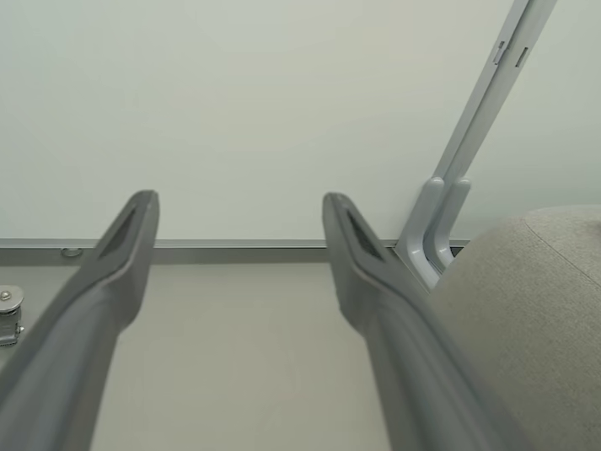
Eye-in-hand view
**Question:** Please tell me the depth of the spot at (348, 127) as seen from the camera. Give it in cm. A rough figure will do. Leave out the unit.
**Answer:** 74

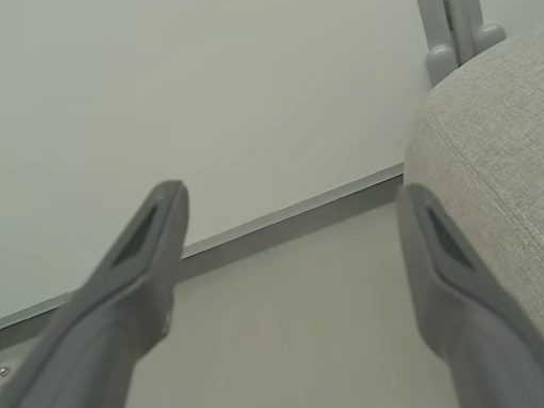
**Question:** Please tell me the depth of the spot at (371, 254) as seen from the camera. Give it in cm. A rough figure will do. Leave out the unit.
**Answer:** 78

